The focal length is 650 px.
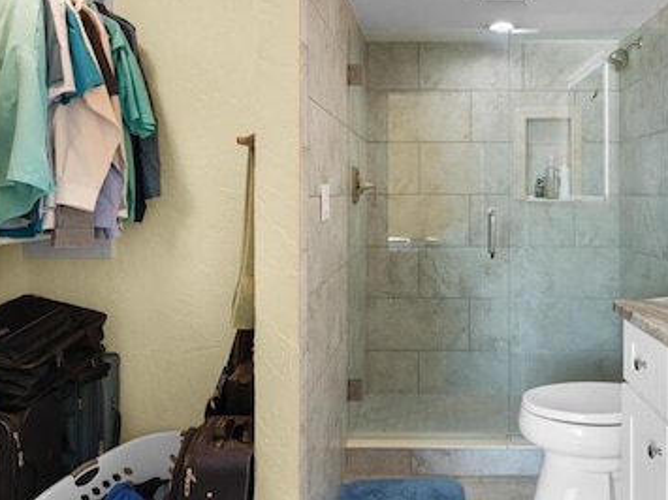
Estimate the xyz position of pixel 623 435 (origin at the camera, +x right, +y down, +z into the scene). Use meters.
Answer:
(0.88, 0.57, 1.92)

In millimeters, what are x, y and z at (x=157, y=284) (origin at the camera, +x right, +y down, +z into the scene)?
(-726, 140, 2894)

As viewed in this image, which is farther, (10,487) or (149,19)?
(149,19)

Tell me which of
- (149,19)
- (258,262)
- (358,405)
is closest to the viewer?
(258,262)

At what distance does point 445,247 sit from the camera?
3.34 meters

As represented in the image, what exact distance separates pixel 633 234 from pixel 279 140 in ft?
6.20

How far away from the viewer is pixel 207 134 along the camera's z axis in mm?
2802

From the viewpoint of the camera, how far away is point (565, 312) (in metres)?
3.12

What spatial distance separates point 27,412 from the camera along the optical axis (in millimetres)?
2394

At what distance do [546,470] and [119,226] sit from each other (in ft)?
6.17

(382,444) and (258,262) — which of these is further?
(382,444)

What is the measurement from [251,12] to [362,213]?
1108 mm

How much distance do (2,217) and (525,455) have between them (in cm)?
232

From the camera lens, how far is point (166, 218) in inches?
113

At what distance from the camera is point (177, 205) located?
2851 millimetres

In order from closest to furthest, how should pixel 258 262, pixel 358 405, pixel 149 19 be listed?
pixel 258 262, pixel 149 19, pixel 358 405

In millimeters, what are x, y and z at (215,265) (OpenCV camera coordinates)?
(-483, 62, 2850)

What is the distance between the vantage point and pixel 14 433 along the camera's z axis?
2349 millimetres

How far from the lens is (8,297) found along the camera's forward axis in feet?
9.69

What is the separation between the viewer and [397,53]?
3.47 m

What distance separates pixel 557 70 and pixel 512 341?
1353mm

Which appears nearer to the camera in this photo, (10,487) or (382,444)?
(10,487)

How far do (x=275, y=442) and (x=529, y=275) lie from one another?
65.0 inches
